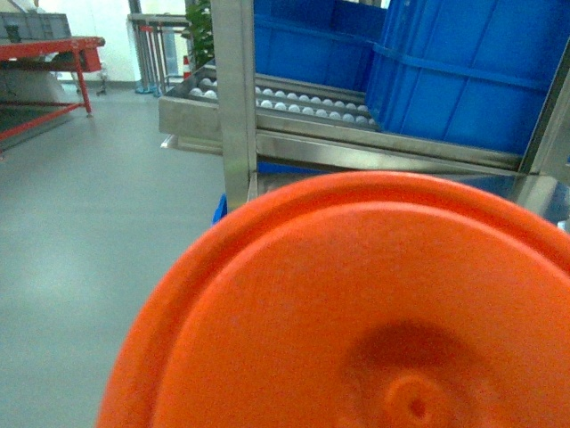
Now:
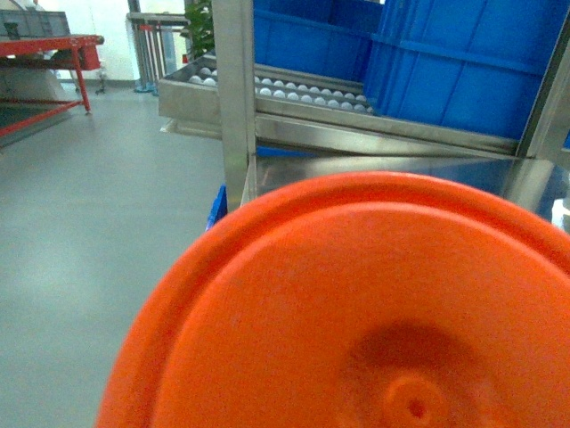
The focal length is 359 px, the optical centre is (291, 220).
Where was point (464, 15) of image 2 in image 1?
[467, 31]
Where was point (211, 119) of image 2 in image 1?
[212, 136]
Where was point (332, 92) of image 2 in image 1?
[334, 102]
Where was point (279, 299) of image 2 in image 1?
moved
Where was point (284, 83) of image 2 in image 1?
[285, 93]
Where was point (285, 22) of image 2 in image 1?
[286, 32]
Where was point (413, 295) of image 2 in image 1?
moved
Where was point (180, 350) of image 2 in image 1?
moved
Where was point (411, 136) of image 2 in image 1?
[414, 152]
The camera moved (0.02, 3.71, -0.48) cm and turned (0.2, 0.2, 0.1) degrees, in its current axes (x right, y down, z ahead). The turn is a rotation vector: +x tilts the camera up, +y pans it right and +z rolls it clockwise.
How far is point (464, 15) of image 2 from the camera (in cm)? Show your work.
In image 1: (467, 31)
Lens distortion: small
With the camera's turn undone = (467, 31) rotated by (-0.2, -0.2, -0.1) degrees = (465, 33)
Parallax in y = 33 − 15 = 18 px
Pixels from centre = 33 − 220 = -187 px
Depth = (focal length × move down − pixels from centre × move ahead) / parallax = (359 × 3.71 − (-187) × (-0.48)) / 18 = (1331.89 − 89.76) / 18 = 1242.13 / 18 = 69.0 cm
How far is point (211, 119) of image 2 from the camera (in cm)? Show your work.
In image 1: (212, 136)
Lens distortion: small
With the camera's turn undone = (212, 136) rotated by (-0.2, -0.2, -0.1) degrees = (211, 137)
Parallax in y = 137 − 119 = 18 px
Pixels from centre = 137 − 220 = -83 px
Depth = (focal length × move down − pixels from centre × move ahead) / parallax = (359 × 3.71 − (-83) × (-0.48)) / 18 = (1331.89 − 39.84) / 18 = 1292.05 / 18 = 71.8 cm
